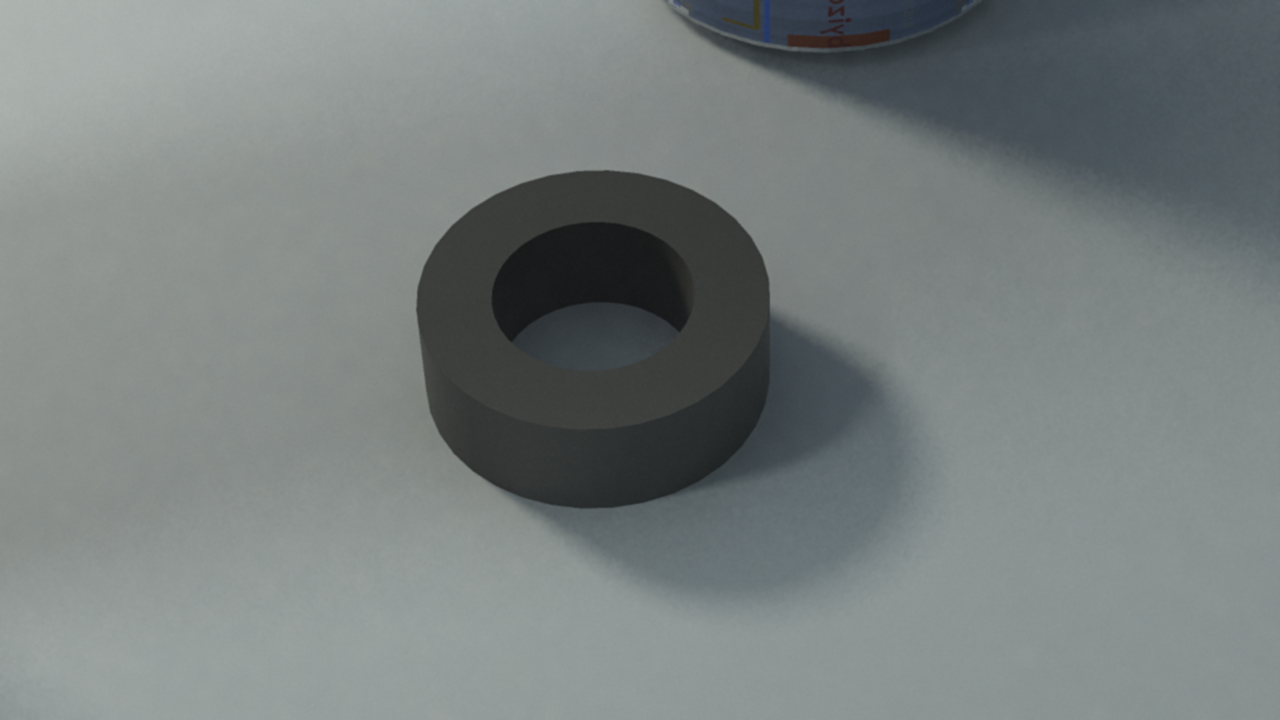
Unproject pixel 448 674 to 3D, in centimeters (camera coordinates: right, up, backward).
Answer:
(-2.8, -4.7, -43.9)

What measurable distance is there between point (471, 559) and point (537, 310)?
5.1 centimetres

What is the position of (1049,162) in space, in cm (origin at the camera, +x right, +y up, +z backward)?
(7.0, 3.4, -50.8)

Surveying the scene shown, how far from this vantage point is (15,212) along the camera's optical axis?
0.506m

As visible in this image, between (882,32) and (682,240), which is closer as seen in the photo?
(682,240)

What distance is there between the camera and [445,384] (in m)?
0.455

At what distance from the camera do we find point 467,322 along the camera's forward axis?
461mm

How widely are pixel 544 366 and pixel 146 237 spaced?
8.7 cm

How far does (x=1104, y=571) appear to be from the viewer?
1.472 feet

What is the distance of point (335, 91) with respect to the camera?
1.721 feet

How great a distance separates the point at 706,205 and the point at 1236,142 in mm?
99

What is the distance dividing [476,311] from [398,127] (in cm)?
6.7

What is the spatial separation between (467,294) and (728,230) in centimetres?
4.3

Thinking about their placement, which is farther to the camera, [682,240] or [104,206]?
[104,206]

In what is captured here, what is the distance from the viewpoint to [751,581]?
1.474ft

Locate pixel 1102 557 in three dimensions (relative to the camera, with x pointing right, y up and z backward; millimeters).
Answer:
(71, -30, -450)

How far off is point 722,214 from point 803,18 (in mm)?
57

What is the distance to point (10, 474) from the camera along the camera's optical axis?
46.7 cm

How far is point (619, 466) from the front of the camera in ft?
1.484

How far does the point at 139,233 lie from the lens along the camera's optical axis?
1.648 feet
